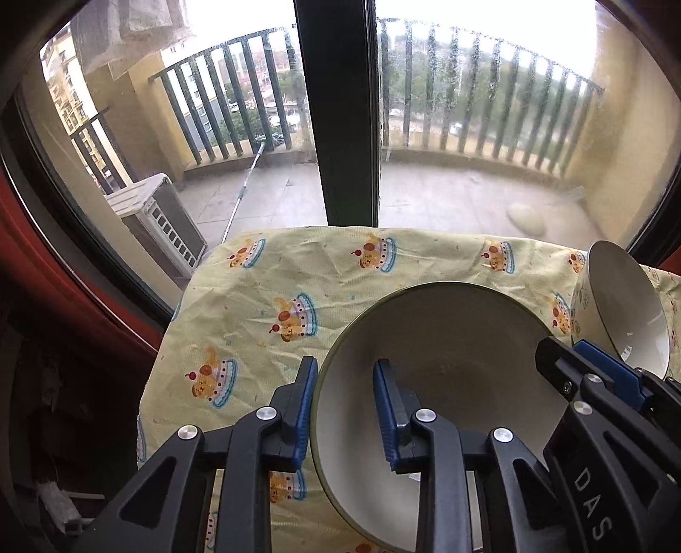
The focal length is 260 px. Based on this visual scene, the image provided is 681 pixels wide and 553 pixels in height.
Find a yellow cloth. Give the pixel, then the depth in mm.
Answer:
[256,340], 183 mm

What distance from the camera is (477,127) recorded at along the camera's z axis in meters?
0.289

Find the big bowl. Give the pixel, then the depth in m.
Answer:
[460,340], 0.130 m

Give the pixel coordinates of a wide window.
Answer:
[336, 106]

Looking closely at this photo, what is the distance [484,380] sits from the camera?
126 millimetres

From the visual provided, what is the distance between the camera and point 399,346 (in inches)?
4.98

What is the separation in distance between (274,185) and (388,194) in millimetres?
1349

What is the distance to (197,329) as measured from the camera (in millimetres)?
180

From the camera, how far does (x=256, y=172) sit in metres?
1.645

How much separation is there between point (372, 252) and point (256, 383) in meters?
0.139

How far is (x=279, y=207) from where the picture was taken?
1415mm

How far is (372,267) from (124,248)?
923 millimetres

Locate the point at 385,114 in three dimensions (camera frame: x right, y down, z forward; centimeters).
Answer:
(6.0, -25.8, 30.0)

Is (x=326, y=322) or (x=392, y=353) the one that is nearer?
(x=392, y=353)

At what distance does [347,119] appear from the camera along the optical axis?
25.9 cm

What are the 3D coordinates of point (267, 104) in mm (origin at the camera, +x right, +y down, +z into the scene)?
(-512, -1306, 1354)

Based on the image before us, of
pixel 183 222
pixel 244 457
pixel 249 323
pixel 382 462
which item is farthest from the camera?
pixel 183 222

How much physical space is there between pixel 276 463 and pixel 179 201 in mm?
1386

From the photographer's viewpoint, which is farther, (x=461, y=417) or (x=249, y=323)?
(x=249, y=323)

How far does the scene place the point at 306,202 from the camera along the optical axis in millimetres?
1429
